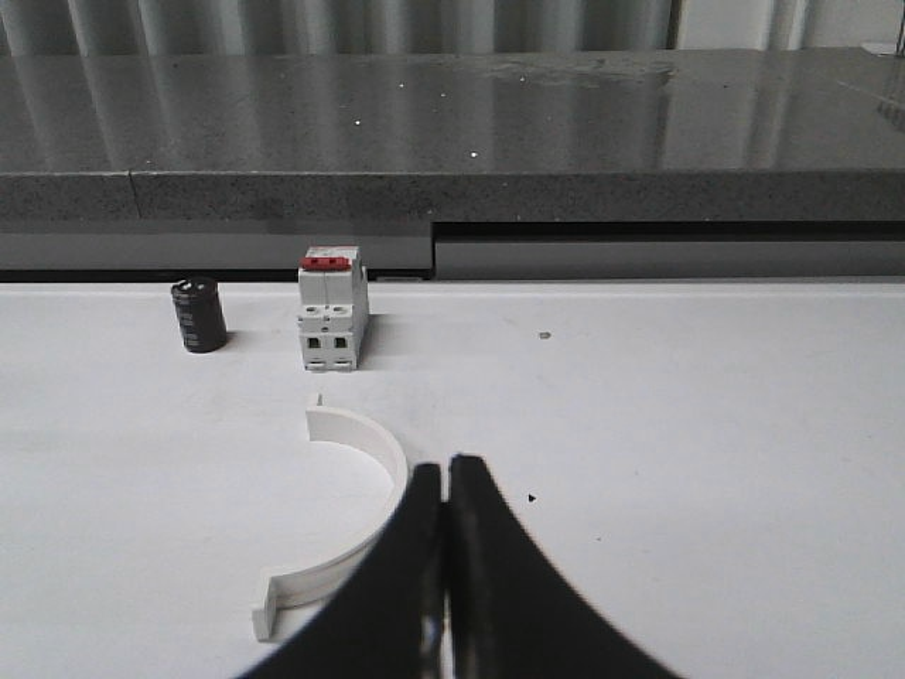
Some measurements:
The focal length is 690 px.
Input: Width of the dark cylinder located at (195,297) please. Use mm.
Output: 27 millimetres
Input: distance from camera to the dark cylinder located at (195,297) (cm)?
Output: 47.0 centimetres
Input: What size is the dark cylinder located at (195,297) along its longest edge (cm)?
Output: 5.2 centimetres
